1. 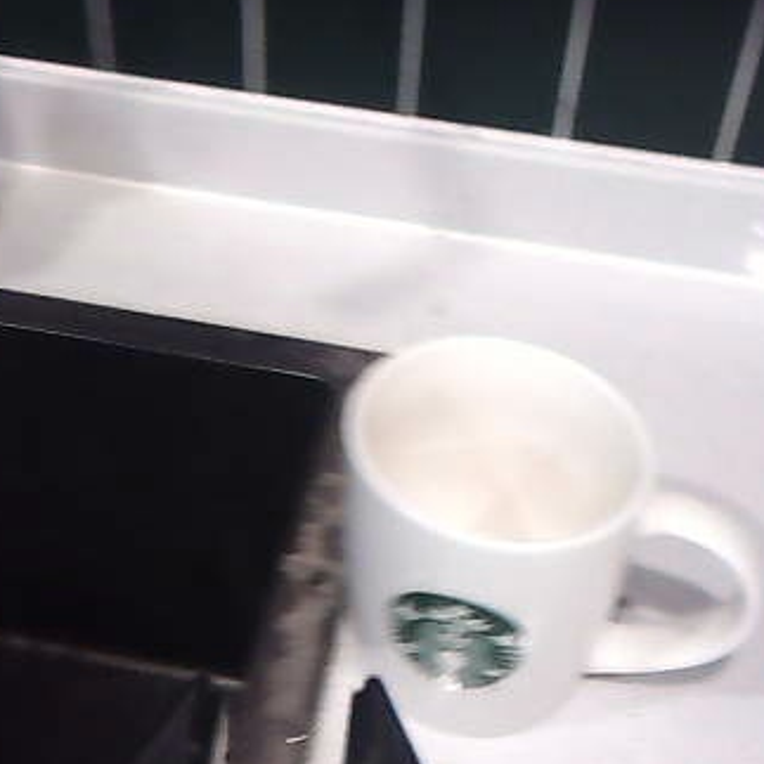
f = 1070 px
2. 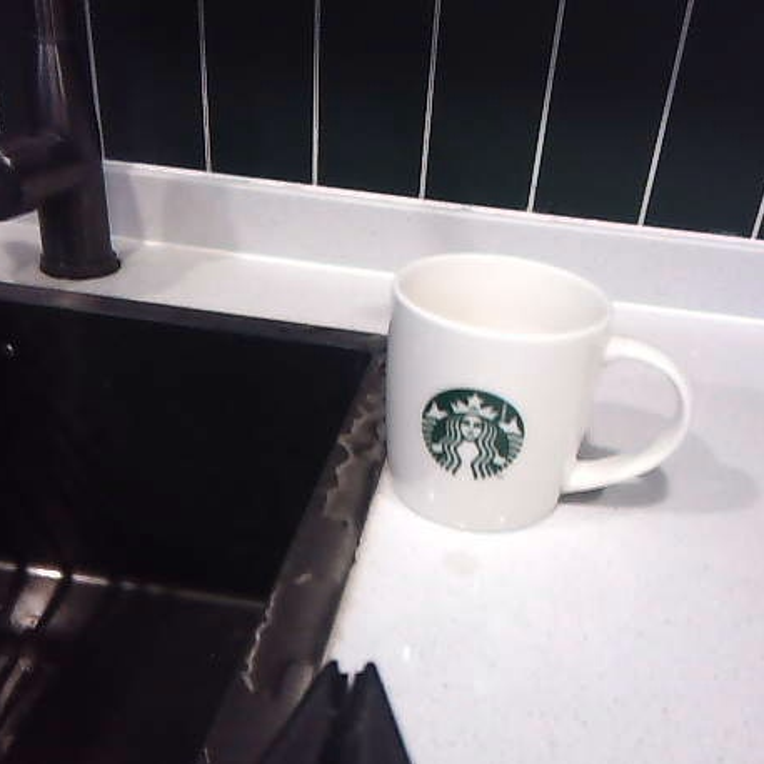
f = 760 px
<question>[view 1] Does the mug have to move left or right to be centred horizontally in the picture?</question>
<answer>left</answer>
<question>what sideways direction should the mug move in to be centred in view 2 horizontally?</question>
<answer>left</answer>
